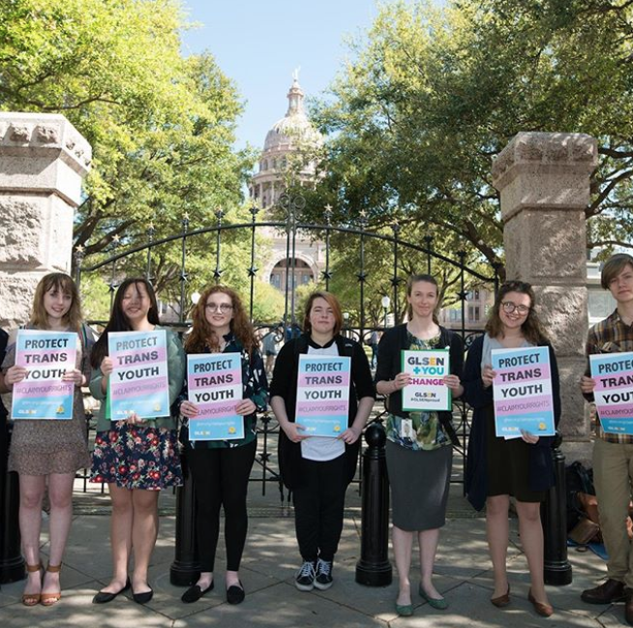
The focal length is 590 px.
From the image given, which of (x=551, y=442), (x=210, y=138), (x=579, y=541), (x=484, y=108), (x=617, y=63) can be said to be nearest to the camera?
(x=551, y=442)

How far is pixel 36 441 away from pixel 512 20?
11.6 meters

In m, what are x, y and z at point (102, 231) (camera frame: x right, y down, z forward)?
(-7.73, -2.97, 21.16)

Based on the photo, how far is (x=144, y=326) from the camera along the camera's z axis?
3.85 meters

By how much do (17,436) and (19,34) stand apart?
9135 millimetres

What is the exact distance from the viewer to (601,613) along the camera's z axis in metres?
3.54

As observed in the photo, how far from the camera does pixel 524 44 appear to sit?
1080 cm

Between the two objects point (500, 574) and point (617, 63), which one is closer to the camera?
point (500, 574)

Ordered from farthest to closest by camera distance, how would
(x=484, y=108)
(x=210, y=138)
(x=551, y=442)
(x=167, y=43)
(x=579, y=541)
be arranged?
1. (x=210, y=138)
2. (x=167, y=43)
3. (x=484, y=108)
4. (x=579, y=541)
5. (x=551, y=442)

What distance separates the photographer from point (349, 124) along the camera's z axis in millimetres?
17859

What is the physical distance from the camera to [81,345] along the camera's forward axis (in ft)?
12.7

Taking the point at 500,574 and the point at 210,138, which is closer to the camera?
the point at 500,574

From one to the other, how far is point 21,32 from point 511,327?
1028 centimetres

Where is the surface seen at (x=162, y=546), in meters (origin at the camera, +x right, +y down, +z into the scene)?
(-1.21, 1.83, 4.61)

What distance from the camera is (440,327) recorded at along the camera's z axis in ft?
12.5

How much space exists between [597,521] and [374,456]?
2.12m

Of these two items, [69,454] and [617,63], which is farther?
[617,63]

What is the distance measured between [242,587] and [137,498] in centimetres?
88

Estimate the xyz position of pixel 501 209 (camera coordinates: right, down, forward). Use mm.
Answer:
(1896, -1069, 6000)

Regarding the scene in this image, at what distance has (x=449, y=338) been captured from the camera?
379cm

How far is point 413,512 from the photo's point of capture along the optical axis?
11.8 feet

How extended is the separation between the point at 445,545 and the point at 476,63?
34.0ft

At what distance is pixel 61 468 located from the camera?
362 cm
